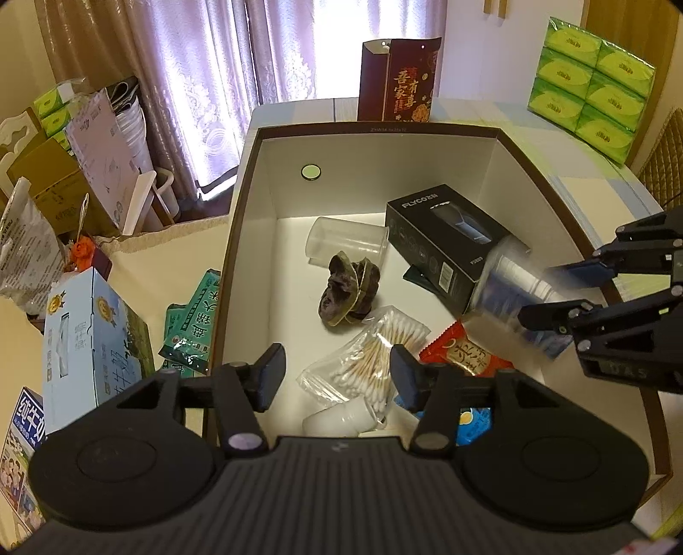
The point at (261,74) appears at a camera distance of 116 cm.
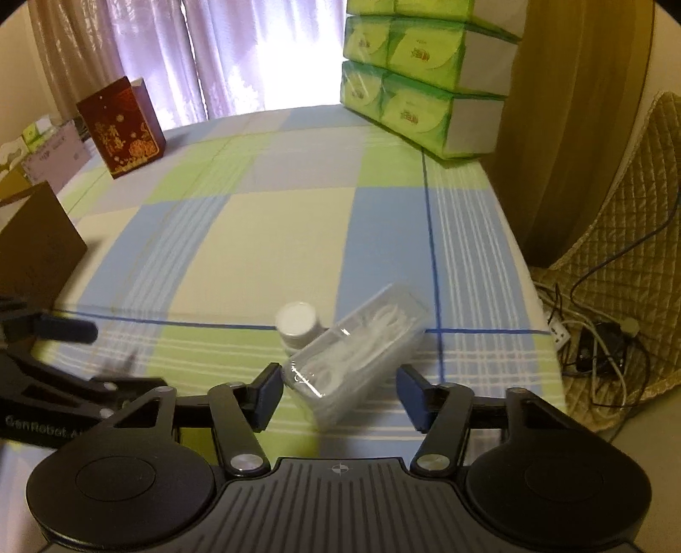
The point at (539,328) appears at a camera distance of 21 cm.
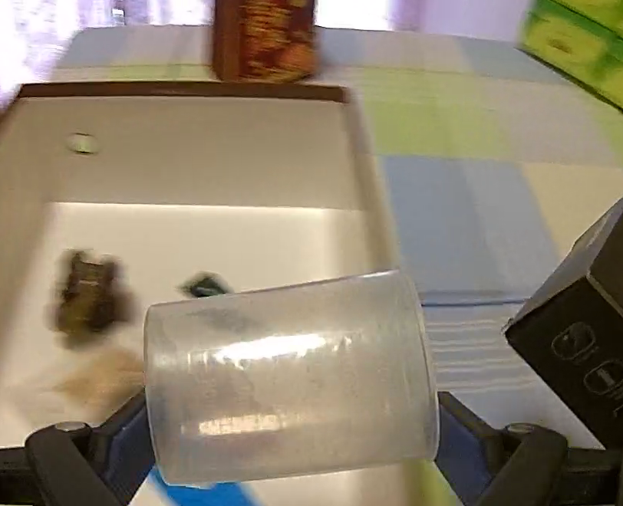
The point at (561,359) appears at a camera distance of 17 cm.
